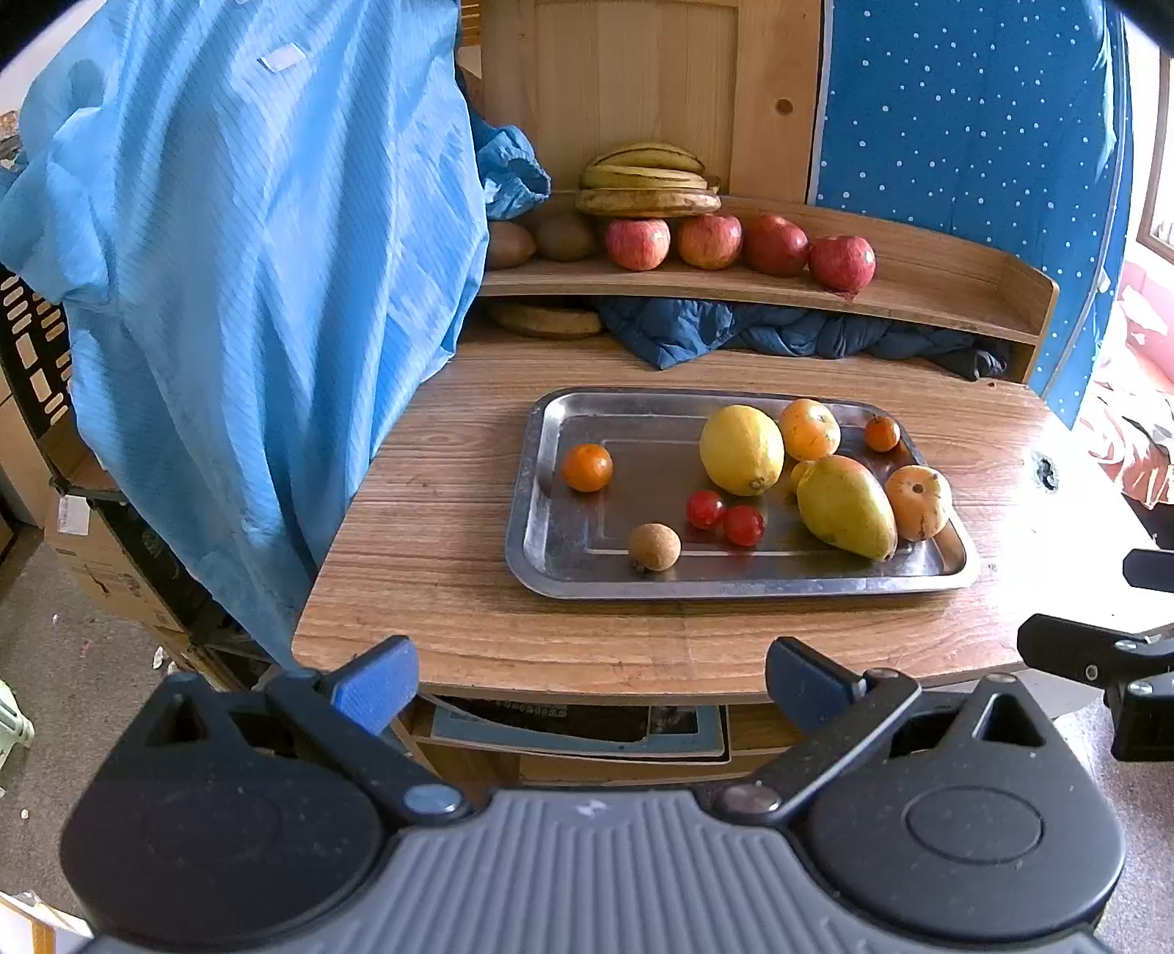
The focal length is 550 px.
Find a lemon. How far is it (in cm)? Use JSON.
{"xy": [742, 448], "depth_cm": 32.8}
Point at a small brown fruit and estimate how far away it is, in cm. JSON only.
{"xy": [654, 547], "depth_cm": 29.8}
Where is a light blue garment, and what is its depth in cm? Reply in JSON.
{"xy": [243, 294], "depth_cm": 26.1}
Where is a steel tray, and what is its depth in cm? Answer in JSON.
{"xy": [566, 566], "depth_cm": 31.2}
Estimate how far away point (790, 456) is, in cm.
37.8
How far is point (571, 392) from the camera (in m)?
0.417
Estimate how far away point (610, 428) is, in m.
0.406
